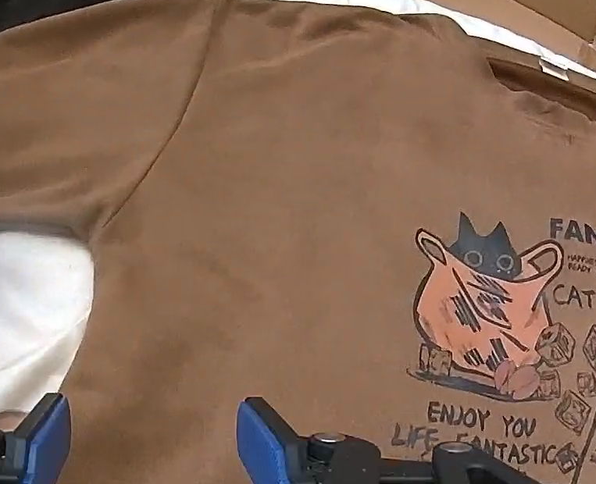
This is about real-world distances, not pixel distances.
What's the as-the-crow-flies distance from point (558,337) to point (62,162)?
299 millimeters.
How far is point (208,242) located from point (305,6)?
234 millimeters.
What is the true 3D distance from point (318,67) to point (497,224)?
161 millimeters.
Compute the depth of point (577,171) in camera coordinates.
380 millimeters.
